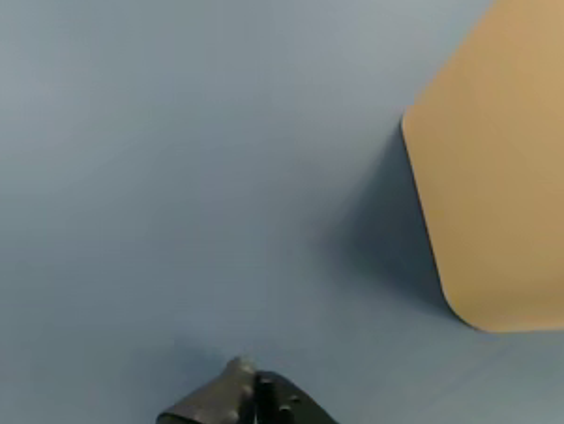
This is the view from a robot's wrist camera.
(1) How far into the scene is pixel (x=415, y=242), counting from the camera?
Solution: 164 millimetres.
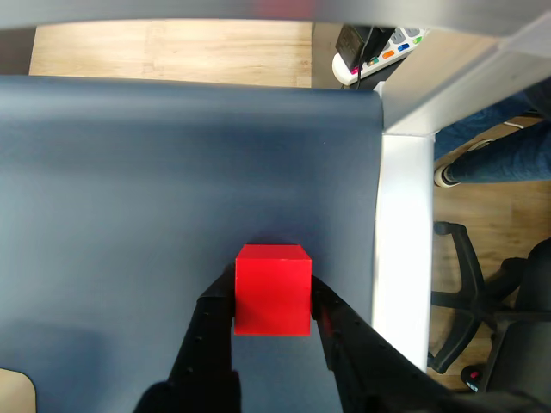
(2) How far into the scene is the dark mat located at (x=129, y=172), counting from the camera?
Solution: 191 millimetres.
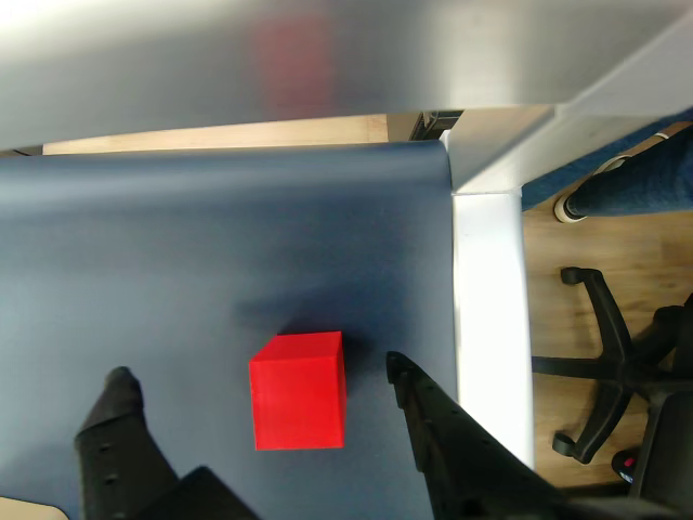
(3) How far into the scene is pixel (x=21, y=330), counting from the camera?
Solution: 190 millimetres.
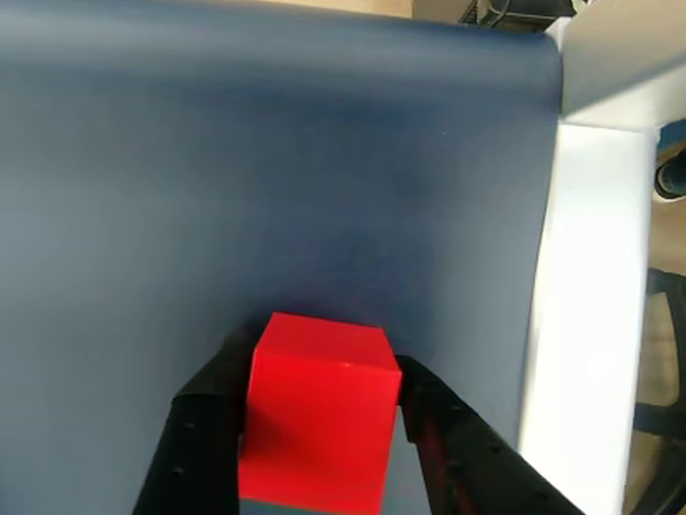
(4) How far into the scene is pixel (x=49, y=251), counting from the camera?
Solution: 183 millimetres.
